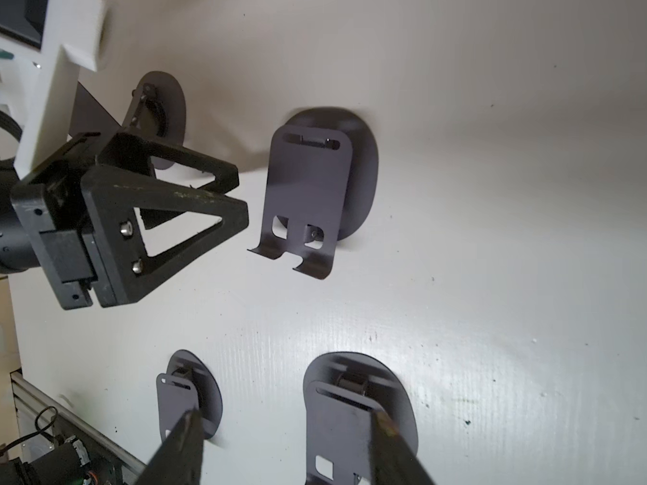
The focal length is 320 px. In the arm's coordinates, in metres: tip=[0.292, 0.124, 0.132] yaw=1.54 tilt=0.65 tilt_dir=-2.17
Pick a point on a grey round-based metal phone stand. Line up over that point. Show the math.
Grey round-based metal phone stand: pixel (185, 385)
Spot straight below the gripper: (397, 310)
Gap right in the picture ≈ -0.195 m
Gap up in the picture ≈ -0.102 m
Picture right, in the arm's axes = (cos(yaw), sin(yaw)) = (cos(1.54), sin(1.54)) = (0.031, 1.000)
Picture up, in the arm's axes = (-sin(yaw), cos(yaw)) = (-1.000, 0.031)
Move = gap right × picture right + gap up × picture up = -0.195 × (0.031, 1.000) + (-0.102) × (-1.000, 0.031) = (0.096, -0.198) m
Goal = tip + move = (0.292, 0.124) + (0.096, -0.198) = (0.388, -0.074) m
Length of the move = √(0.096² + (-0.198)²) = 0.220 m
Lined up before the move (within 0.02 m)? 0.220 ≥ 0.02, so no
